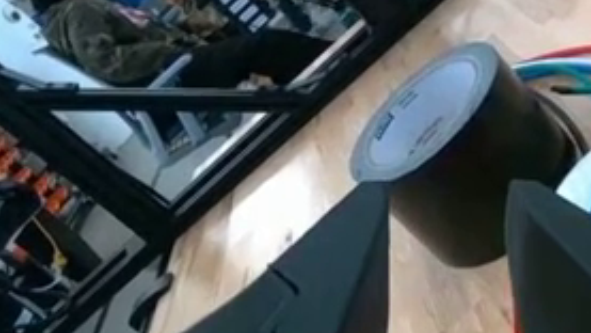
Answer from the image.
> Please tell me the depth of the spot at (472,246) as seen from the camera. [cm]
35.9 cm
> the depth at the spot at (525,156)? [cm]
34.6 cm
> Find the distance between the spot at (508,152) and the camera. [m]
0.339 m
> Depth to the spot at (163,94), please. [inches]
29.8 in
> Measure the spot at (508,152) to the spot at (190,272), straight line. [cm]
44.0 cm
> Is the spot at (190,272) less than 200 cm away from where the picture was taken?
yes
